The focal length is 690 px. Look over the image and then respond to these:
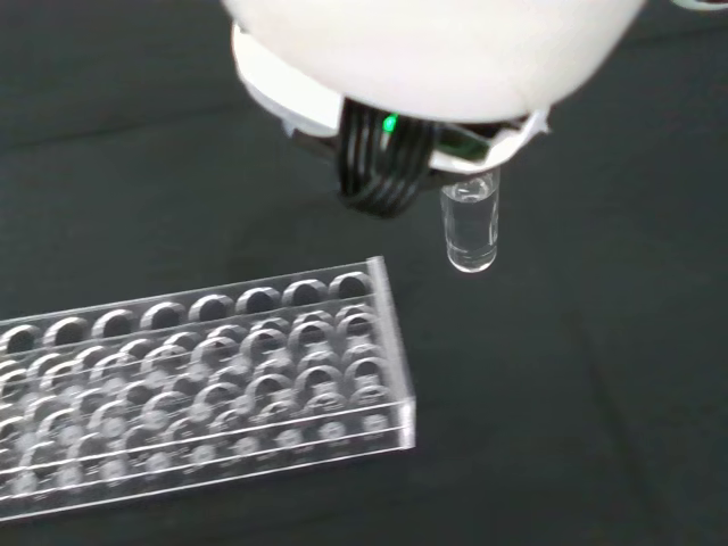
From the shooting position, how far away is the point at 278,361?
40.3 cm

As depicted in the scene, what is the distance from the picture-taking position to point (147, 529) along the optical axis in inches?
14.43

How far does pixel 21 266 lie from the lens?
455mm

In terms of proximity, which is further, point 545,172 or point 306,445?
point 545,172

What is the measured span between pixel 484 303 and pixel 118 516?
0.238 meters

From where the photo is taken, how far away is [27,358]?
1.331ft

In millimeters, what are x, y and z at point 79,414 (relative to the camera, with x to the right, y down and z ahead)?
(-160, 78, 390)

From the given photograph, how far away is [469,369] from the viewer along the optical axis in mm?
406

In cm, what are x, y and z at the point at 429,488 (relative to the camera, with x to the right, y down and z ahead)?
(3.3, 11.4, 37.1)

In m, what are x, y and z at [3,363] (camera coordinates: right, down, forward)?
(-0.209, 0.052, 0.405)

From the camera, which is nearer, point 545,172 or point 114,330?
point 114,330

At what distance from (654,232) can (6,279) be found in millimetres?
417

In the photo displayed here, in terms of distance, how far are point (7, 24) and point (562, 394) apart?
52.6 centimetres

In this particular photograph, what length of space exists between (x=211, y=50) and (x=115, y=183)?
14.1 cm

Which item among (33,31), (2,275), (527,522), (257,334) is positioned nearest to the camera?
(527,522)

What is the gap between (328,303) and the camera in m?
0.424

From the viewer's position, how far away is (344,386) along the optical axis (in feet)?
1.287

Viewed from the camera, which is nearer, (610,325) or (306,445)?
(306,445)

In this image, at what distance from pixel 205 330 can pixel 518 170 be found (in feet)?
0.774

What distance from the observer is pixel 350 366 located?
0.397 metres

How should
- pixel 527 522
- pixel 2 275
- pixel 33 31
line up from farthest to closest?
1. pixel 33 31
2. pixel 2 275
3. pixel 527 522

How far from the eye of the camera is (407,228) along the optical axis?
459mm

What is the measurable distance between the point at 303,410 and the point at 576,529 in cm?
15.5
